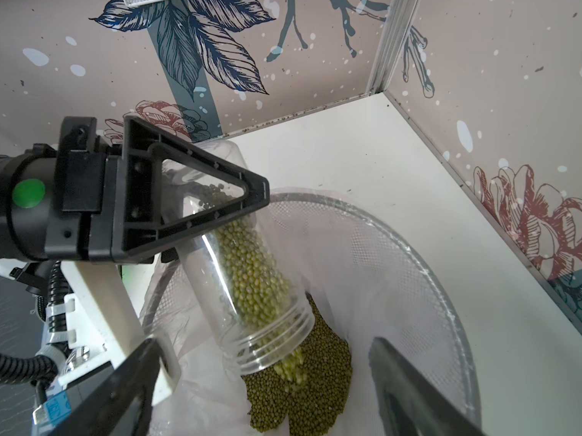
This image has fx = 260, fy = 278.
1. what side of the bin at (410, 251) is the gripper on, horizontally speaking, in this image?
left
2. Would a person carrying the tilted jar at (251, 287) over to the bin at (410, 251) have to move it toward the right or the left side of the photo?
right
